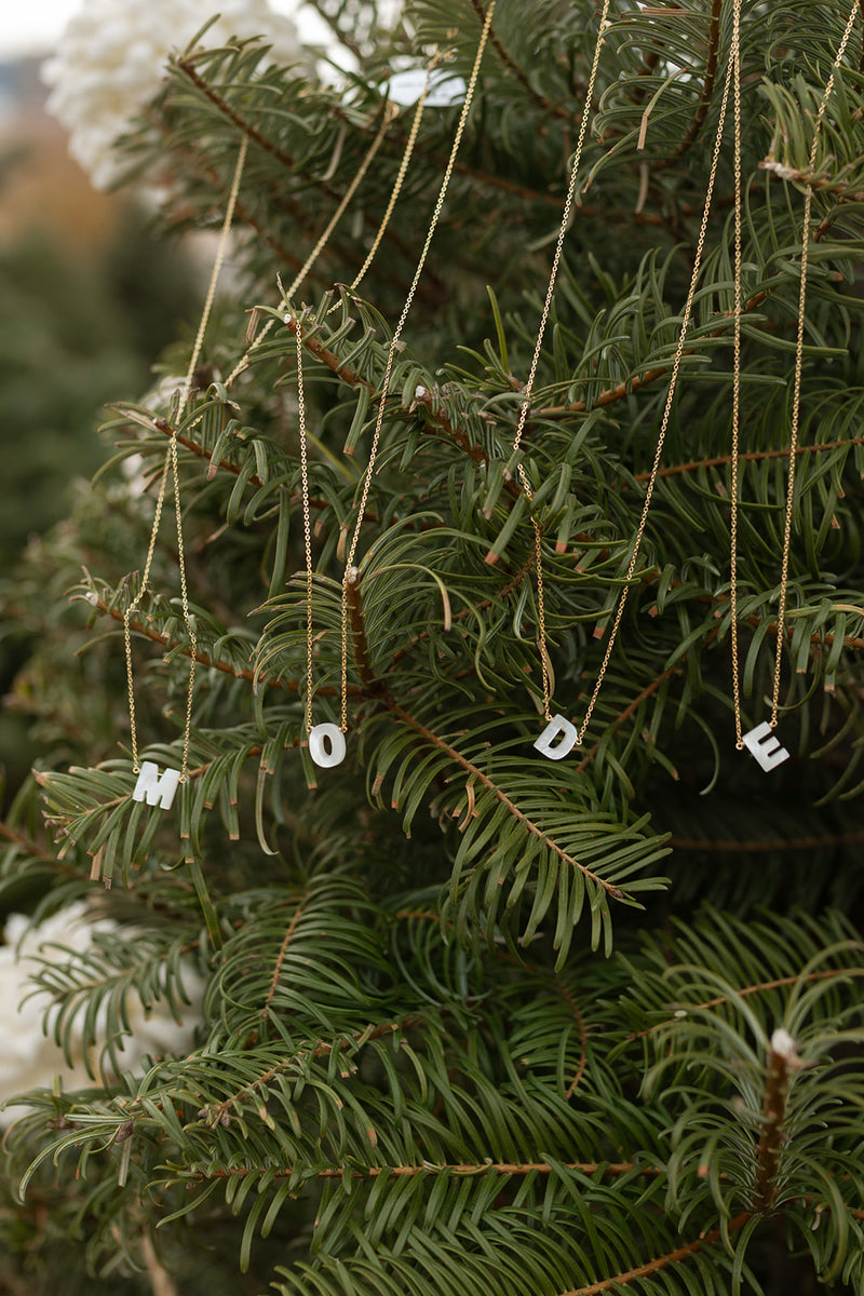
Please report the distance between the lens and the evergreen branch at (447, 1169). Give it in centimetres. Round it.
Close to 33 centimetres.

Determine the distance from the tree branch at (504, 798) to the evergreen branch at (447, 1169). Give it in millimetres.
I get 88 millimetres.

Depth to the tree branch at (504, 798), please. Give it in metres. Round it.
Maybe 0.33 metres.

